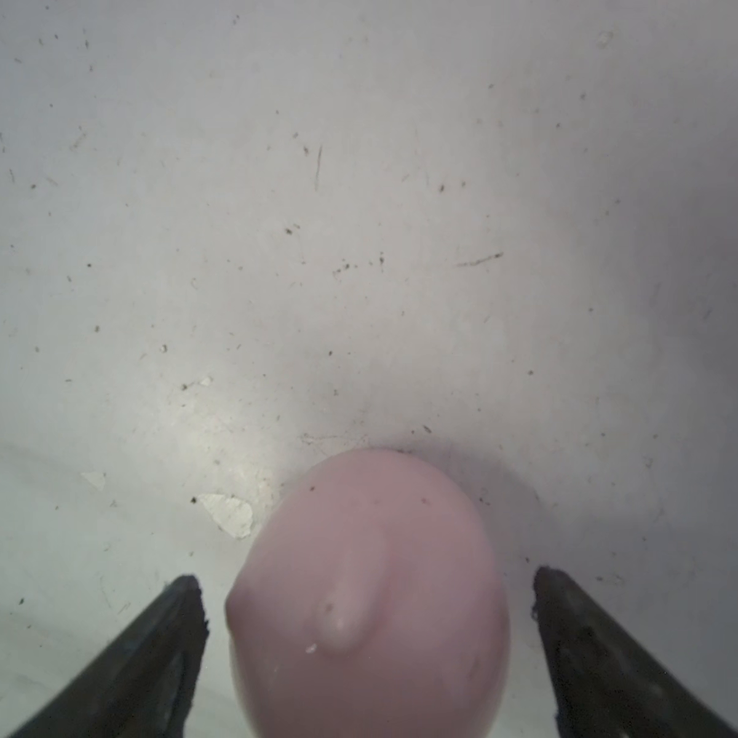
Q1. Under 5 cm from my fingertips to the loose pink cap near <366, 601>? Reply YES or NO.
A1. YES

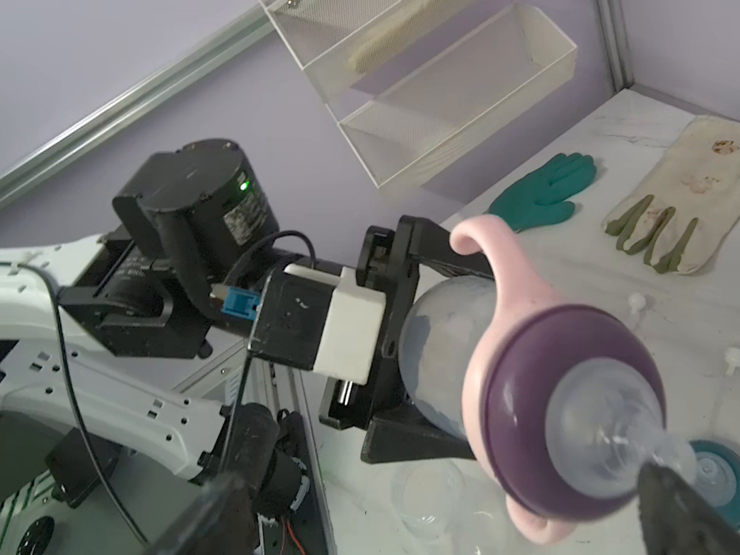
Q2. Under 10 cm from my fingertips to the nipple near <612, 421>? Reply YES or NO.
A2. YES

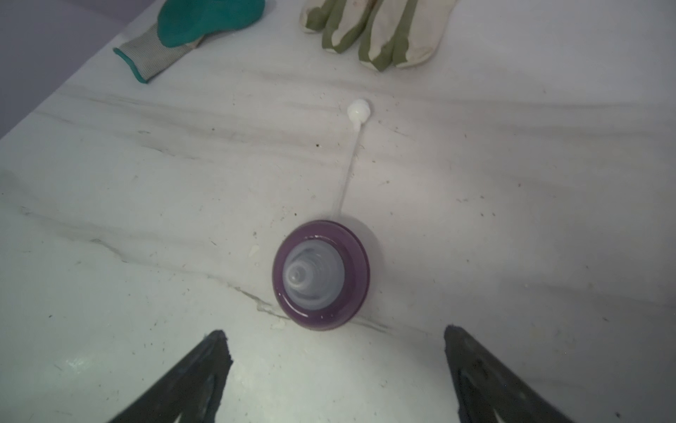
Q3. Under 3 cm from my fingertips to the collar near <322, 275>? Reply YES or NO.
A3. NO

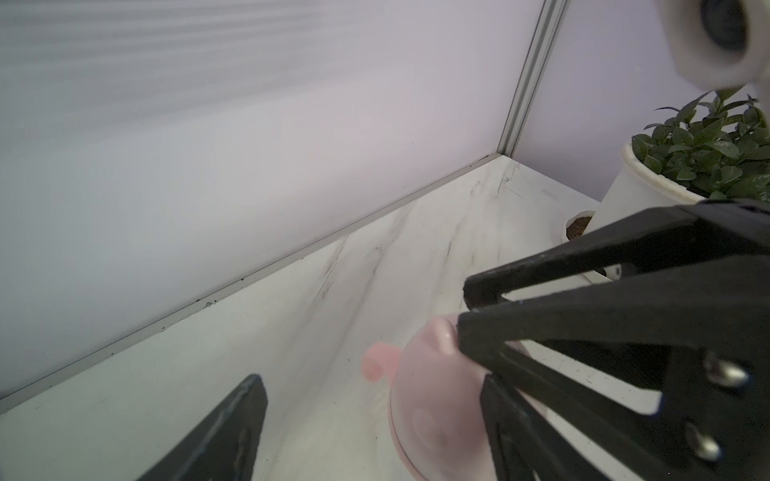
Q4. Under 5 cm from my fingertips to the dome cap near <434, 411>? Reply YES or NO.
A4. YES

